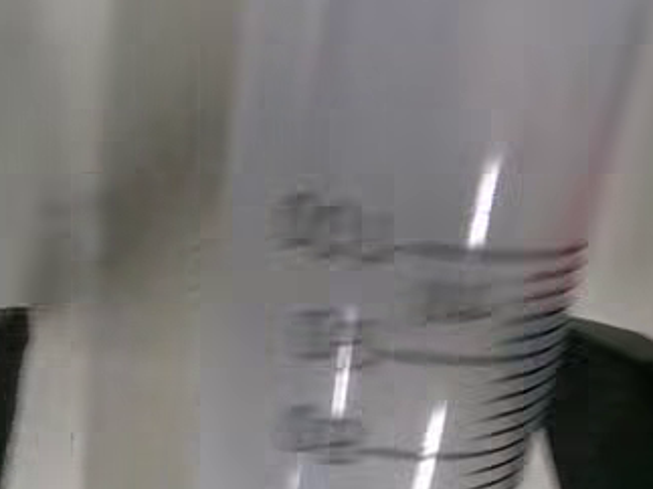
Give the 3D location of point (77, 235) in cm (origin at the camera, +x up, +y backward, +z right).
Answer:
(0.1, -9.8, -3.1)

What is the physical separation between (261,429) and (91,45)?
1.87 inches

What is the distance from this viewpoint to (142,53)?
9.2 cm

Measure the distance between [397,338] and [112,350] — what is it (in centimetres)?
4.4

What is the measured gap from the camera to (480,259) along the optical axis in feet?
0.252

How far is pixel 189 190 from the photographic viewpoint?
99mm

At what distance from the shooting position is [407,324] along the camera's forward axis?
0.078 m

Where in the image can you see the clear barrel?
[405, 390]

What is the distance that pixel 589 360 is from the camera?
9.0 cm

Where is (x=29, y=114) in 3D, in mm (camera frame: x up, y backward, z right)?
(16, -92, -35)

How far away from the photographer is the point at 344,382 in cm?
8.0

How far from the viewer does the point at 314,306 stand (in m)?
0.078

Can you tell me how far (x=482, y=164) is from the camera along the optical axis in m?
0.075

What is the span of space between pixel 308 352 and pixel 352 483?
0.60 inches
